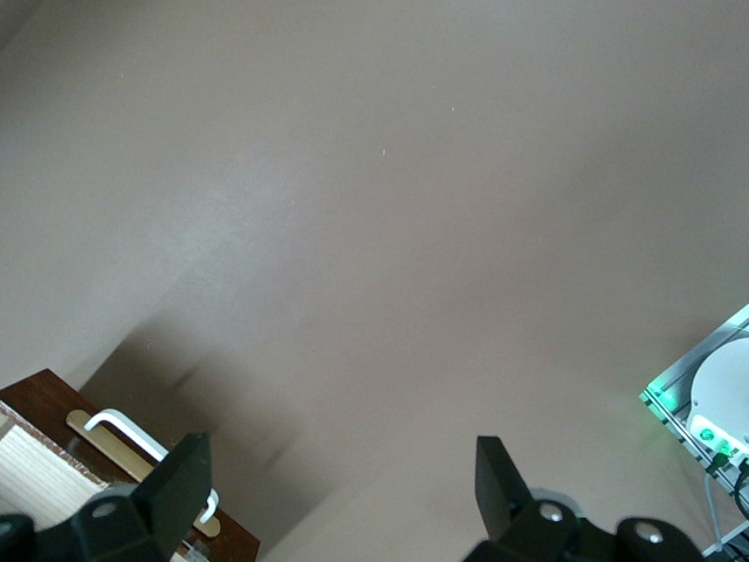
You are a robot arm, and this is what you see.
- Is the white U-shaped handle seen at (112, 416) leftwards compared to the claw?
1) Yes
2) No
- 1
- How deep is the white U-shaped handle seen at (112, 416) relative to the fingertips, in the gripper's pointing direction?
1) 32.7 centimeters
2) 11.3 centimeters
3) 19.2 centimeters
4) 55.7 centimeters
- 1
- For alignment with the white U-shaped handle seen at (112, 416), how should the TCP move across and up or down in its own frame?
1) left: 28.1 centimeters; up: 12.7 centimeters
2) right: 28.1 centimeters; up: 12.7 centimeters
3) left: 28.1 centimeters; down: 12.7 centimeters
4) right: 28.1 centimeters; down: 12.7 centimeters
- 3
